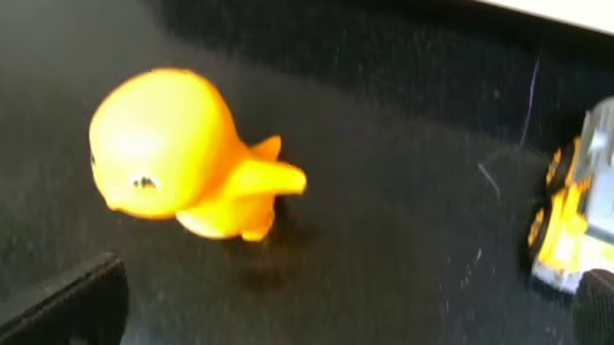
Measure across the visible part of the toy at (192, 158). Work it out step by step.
True size ≈ 6.1 cm
Opposite edges: (146, 217), (230, 112)
Size in the image = √((230 − 146)² + (217 − 112)²) = 134 px
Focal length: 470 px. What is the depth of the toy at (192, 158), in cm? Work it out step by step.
Depth = focal length × true size ÷ size in the image = 470 × 6.1 ÷ 134 = 21.4 cm
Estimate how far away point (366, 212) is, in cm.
30.9
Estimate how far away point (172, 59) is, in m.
0.391
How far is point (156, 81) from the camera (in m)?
0.210
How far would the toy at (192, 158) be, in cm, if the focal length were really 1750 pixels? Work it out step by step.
Depth = focal length × true size ÷ size in the image = 1750 × 6.1 ÷ 134 = 79.7 cm
